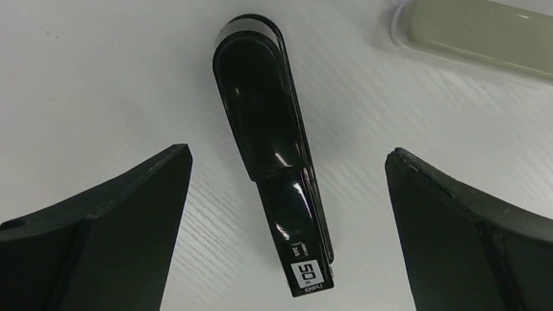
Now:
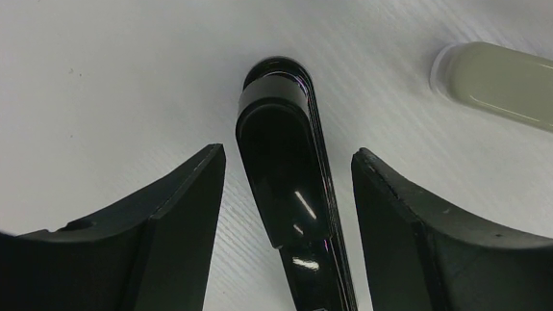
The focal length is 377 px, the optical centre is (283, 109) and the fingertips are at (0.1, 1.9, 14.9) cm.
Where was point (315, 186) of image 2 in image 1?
[289, 118]
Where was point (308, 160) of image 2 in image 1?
[281, 93]
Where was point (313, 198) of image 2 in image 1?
[287, 129]
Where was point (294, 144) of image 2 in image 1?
[269, 74]
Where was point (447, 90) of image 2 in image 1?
[407, 36]
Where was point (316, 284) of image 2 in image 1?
[294, 217]
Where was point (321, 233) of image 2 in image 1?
[297, 164]
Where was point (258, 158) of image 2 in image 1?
[234, 88]
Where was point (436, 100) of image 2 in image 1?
[398, 52]
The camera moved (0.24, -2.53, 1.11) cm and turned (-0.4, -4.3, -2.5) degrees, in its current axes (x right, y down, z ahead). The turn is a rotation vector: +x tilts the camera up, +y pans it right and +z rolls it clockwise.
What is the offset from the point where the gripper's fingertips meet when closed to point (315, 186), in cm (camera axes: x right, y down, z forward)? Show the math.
Same point in image 1: (289, 118)
Lens distortion: small
With the camera's turn undone = (289, 118) rotated by (0.4, 4.3, 2.5) degrees = (317, 116)
Shift in y = 116 - 186 = -70 px
Pixels from centre = 116 - 109 = 7 px
Depth = (focal length · move down - pixels from centre · move ahead) / shift = (377 · (-2.53) - 7 · 1.11) / (-70) = (-953.81 - 7.77) / (-70) = -961.58 / (-70) = 13.7 cm
Right of the camera = (x - centre x) · depth / focal length = (315 - 283) · 13.7 / 377 = 1.2 cm
Down from the camera = (y - centre y) · depth / focal length = (186 - 109) · 13.7 / 377 = 2.8 cm
Offset = (right, down, depth) - fingertips = (1.2, 2.8, 13.7) - (0.1, 1.9, 14.9) = (1.1, 0.9, -1.2) cm
Between the fingers? yes
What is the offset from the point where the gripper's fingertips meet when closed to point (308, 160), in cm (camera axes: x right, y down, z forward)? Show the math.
Same point in image 1: (281, 93)
Lens distortion: small
With the camera's turn undone = (281, 93) rotated by (0.4, 4.3, 2.5) degrees = (310, 91)
Shift in y = 91 - 160 = -69 px
Pixels from centre = 91 - 109 = -18 px
Depth = (focal length · move down - pixels from centre · move ahead) / shift = (377 · (-2.53) - (-18) · 1.11) / (-69) = (-953.81 - (-19.98)) / (-69) = -933.83 / (-69) = 13.5 cm
Right of the camera = (x - centre x) · depth / focal length = (308 - 283) · 13.5 / 377 = 0.9 cm
Down from the camera = (y - centre y) · depth / focal length = (160 - 109) · 13.5 / 377 = 1.8 cm
Offset = (right, down, depth) - fingertips = (0.9, 1.8, 13.5) - (0.1, 1.9, 14.9) = (0.8, -0.1, -1.4) cm
Between the fingers? maybe
